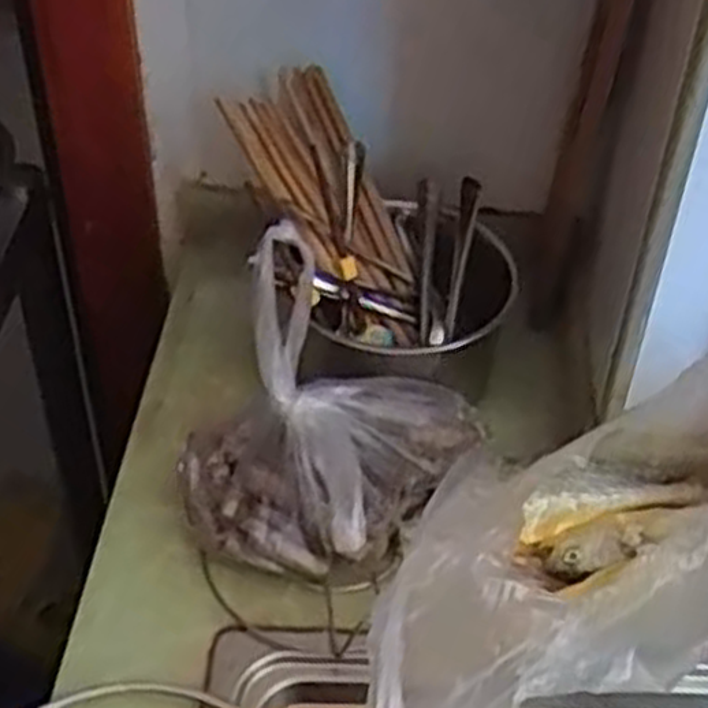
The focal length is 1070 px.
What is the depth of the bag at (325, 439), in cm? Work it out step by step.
Edge pixels: (279, 220), (374, 579)
Real span ≈ 21.4 cm
Span in pixels = √((374 − 279)² + (579 − 220)²) = 371 px
Depth = focal length × real span ÷ span in pixels = 1070 × 21.4 ÷ 371 = 61.7 cm
